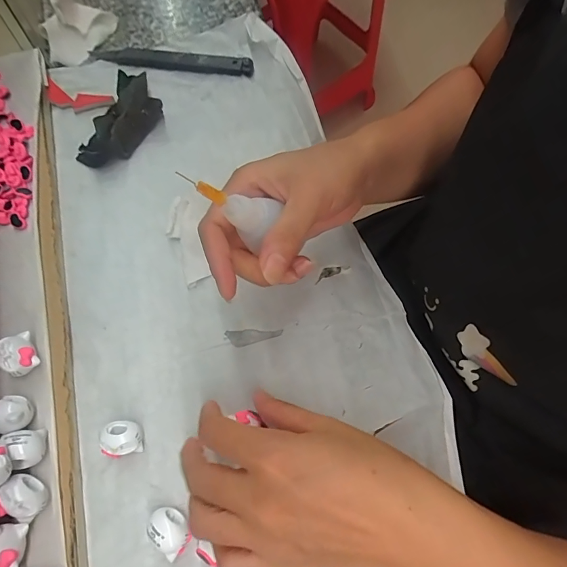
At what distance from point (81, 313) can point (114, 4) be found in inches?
12.71

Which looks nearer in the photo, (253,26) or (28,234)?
(28,234)

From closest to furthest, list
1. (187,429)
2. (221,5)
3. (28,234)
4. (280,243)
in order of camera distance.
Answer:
(280,243) < (187,429) < (28,234) < (221,5)

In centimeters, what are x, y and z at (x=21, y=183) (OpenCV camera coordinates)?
(-19.6, -7.3, 29.3)

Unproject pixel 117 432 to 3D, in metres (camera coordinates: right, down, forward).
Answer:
(-0.102, 0.092, 0.228)

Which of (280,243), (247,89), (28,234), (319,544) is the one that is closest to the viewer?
(319,544)

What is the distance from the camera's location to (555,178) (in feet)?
0.67

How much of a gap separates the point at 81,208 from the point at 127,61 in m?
0.15

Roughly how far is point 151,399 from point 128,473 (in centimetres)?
4.7

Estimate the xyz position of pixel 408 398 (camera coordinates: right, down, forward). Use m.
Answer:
(0.080, 0.075, 0.247)

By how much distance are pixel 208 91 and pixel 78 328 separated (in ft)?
0.77

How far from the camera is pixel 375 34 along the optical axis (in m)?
1.26

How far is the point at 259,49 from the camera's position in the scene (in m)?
0.36

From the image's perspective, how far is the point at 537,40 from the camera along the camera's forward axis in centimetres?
22.5

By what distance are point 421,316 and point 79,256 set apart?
0.835ft

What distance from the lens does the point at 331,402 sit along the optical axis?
0.25 meters

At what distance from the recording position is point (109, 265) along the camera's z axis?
289 millimetres

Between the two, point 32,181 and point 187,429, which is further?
point 32,181

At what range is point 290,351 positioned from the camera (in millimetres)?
265

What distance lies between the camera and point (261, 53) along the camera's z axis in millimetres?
366

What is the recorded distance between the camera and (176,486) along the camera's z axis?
22.8 cm

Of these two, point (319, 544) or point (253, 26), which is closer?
point (319, 544)

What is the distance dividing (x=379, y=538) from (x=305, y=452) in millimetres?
46
